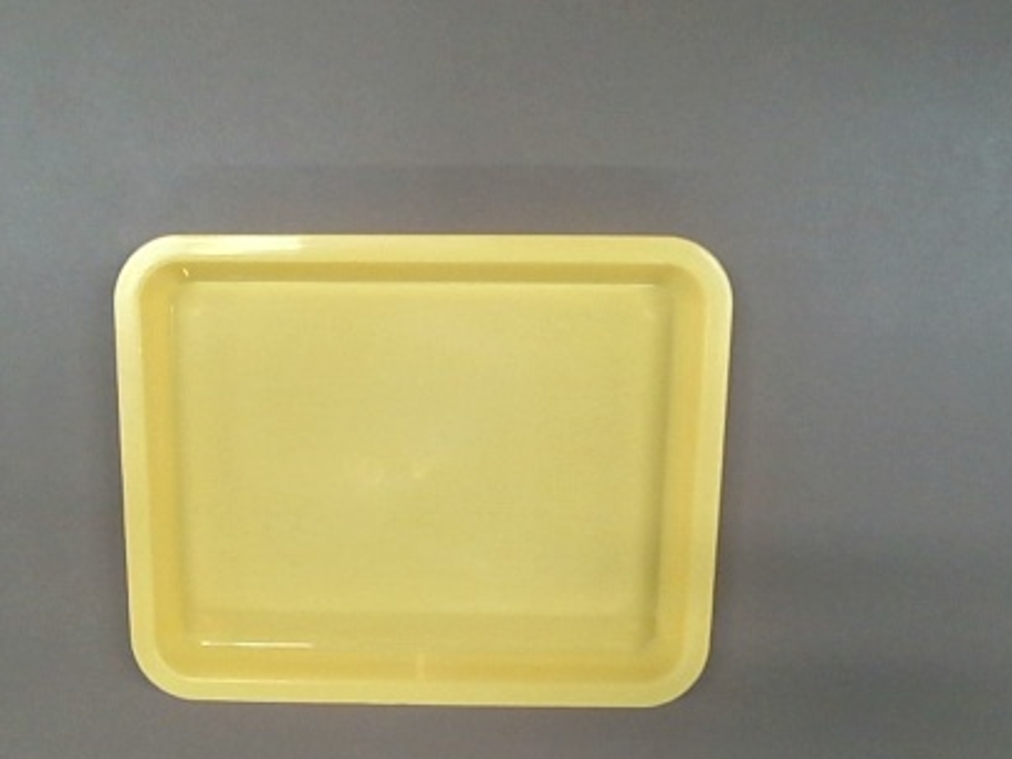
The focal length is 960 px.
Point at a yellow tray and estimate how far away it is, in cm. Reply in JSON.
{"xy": [421, 458], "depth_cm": 55.9}
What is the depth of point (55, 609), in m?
0.585
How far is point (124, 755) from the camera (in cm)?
60.2
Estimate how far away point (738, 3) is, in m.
0.507
